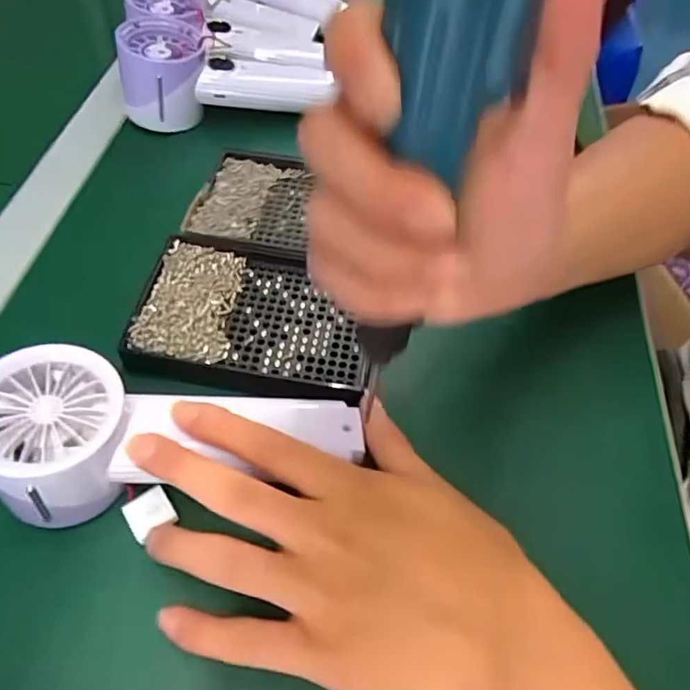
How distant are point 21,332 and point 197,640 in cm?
34.9

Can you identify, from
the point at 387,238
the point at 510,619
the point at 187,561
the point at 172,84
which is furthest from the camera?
the point at 172,84

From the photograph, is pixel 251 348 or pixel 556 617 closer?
pixel 556 617

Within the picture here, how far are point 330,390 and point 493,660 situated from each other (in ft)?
0.46

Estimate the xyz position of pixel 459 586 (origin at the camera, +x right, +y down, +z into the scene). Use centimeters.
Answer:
(4.3, 9.1, 21.3)

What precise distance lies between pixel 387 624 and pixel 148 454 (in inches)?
4.66

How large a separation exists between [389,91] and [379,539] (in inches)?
6.53

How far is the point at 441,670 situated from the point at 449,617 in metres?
0.02

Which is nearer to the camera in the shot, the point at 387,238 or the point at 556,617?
the point at 387,238

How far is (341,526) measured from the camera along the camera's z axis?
0.23 metres

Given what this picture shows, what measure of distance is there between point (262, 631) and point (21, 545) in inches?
4.88

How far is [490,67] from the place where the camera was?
6.01 inches

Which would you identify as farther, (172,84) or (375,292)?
(172,84)

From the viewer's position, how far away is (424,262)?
17.4 cm

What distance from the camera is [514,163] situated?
166mm

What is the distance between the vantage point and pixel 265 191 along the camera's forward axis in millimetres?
378

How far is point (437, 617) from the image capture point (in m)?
0.20

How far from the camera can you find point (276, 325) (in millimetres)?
320

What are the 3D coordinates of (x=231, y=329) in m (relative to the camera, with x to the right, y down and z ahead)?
(-0.066, -0.009, 0.316)

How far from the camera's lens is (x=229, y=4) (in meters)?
0.47

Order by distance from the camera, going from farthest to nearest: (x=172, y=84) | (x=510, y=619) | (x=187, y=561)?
(x=172, y=84) > (x=187, y=561) > (x=510, y=619)

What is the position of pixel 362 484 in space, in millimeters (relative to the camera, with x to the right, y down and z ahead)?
(7, 60, 239)

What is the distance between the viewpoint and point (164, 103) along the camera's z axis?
0.41 m
